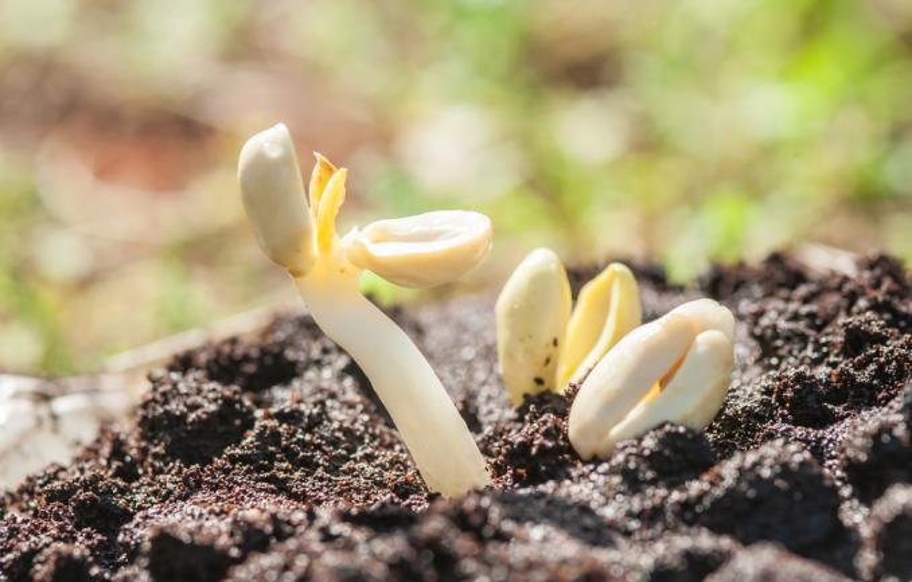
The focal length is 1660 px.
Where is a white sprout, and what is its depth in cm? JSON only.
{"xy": [351, 309], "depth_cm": 18.7}
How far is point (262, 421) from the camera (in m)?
0.206
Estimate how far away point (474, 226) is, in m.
0.181
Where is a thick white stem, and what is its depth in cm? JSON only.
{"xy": [397, 381], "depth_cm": 18.7}
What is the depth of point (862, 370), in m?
0.200
